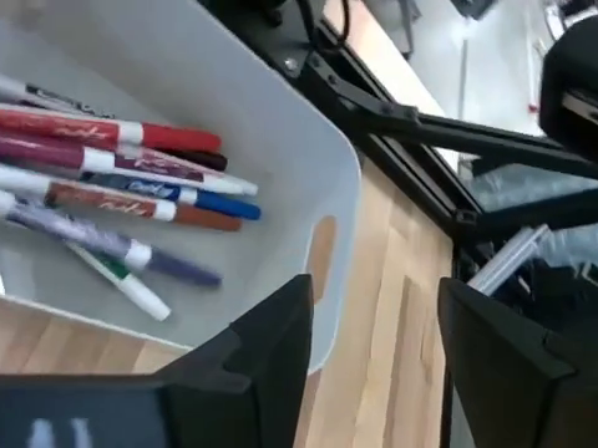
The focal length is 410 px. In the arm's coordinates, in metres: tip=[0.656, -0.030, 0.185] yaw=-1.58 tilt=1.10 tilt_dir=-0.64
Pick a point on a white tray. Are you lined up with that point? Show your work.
White tray: pixel (319, 187)
Where the gripper would land if lowered straight down: (130, 355)
Error right in the picture ≈ 0.071 m
Error up in the picture ≈ 0.110 m
Picture right, in the arm's axes = (cos(yaw), sin(yaw)) = (cos(-1.58), sin(-1.58)) = (-0.009, -1.000)
Picture up, in the arm's axes = (-sin(yaw), cos(yaw)) = (1.000, -0.009)
Move = error right × picture right + error up × picture up = 0.071 × (-0.009, -1.000) + 0.110 × (1.000, -0.009) = (0.109, -0.072) m
New position = tip + move = (0.656, -0.030) + (0.109, -0.072) = (0.765, -0.102) m
Distance to move = √(0.109² + (-0.072)²) = 0.131 m
Lined up (within 0.02 m)? 0.131 ≥ 0.02, so no
